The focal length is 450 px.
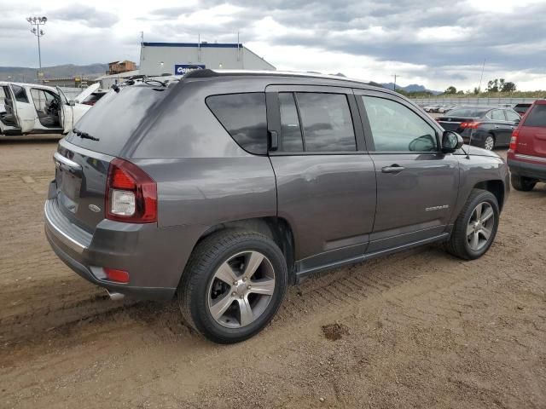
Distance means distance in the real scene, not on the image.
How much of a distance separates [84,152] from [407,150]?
2624 mm

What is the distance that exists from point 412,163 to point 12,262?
12.8ft

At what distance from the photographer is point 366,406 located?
8.31 feet

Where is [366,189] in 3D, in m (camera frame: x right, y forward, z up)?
(0.74, 3.52, 0.12)

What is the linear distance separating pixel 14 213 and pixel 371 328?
5.24m

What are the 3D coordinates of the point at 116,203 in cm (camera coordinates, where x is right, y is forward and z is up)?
(-91, 259, 1)

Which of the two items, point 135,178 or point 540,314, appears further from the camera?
point 540,314

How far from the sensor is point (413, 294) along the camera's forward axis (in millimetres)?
3918

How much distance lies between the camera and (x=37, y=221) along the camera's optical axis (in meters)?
5.83

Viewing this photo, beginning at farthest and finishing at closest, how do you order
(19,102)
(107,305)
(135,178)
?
1. (19,102)
2. (107,305)
3. (135,178)

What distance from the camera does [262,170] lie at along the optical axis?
2973 mm

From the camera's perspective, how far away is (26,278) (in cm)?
402

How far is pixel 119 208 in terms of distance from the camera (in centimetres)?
259

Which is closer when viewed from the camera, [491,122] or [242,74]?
[242,74]

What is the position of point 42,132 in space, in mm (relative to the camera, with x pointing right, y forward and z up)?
(-7461, 14430, 2331)

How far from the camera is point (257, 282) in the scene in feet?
10.2

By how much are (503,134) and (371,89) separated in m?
12.5

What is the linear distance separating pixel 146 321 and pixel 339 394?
5.13ft

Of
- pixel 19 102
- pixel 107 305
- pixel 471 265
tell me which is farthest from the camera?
pixel 19 102

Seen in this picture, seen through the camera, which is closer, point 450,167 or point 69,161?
point 69,161

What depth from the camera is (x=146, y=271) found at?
2.65m

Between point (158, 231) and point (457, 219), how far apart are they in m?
3.16

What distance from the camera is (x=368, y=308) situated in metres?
3.63
